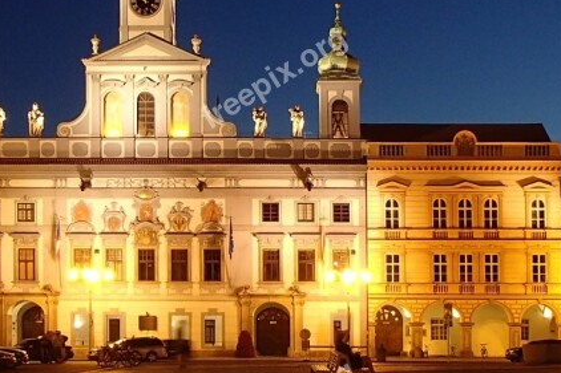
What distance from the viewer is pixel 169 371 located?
50.3m

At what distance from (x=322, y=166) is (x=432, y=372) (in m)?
29.5

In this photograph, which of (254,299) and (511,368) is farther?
(254,299)

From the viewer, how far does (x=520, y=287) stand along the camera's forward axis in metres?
74.4

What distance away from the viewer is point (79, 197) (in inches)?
2918

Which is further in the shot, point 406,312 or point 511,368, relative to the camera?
point 406,312

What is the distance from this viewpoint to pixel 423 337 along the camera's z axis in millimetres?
74080

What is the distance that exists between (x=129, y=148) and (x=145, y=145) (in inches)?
31.8

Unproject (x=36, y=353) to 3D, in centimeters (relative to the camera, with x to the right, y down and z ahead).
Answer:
(-1039, 713, 6374)

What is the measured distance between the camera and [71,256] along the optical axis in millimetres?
73938

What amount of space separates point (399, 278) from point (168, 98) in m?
14.7

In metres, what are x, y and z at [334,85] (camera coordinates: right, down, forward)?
(2.77, -5.20, 76.18)

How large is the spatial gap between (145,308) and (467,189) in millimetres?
17161

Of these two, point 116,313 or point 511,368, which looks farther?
point 116,313

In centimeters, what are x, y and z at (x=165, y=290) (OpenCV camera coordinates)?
(-571, 515, 7410)

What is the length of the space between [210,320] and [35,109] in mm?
14007

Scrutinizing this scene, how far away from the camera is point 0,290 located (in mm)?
73574

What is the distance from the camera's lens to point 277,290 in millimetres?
74121

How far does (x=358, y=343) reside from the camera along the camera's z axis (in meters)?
73.9

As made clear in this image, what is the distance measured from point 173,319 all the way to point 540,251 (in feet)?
61.2

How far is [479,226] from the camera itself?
74598mm
